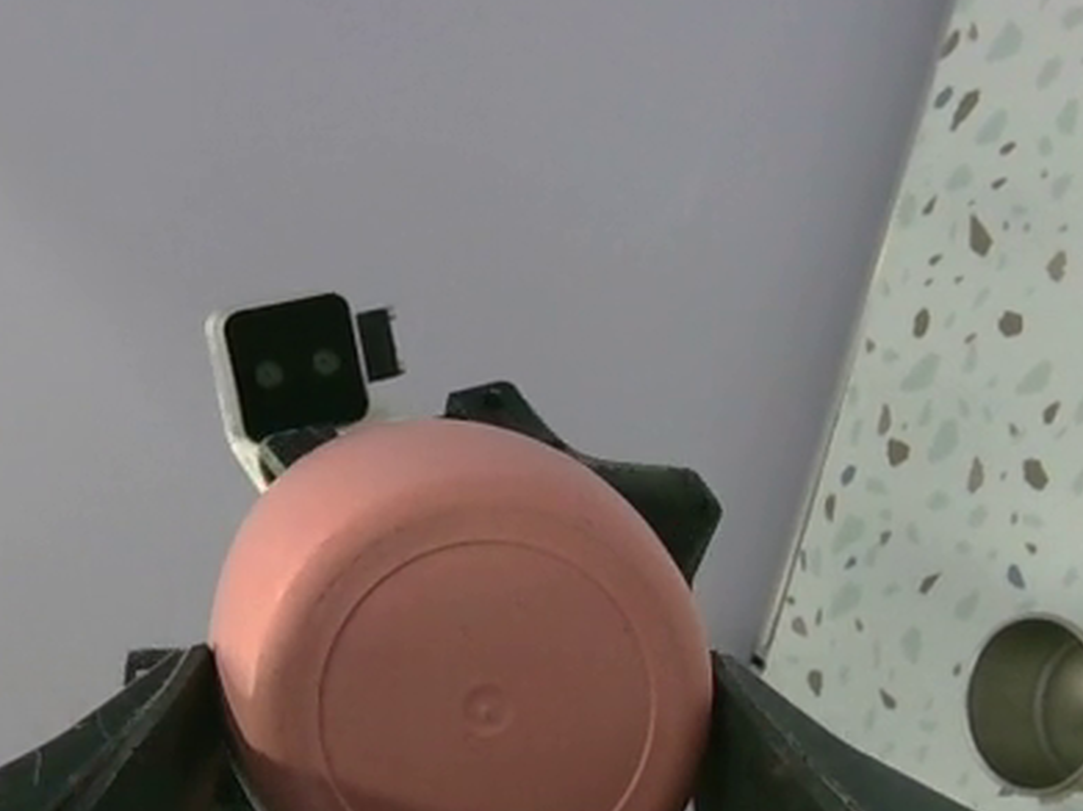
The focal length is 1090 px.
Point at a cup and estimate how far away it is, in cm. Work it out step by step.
Position in the image: (461, 698)
Edges: (227, 722), (702, 627)
Apparent size = √((702 − 227)² + (722 − 627)²) = 484 px
True size ≈ 5.7 cm
Depth = focal length × true size ÷ apparent size = 1090 × 5.7 ÷ 484 = 12.8 cm
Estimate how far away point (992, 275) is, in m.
0.628
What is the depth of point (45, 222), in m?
0.638
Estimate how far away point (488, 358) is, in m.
0.730
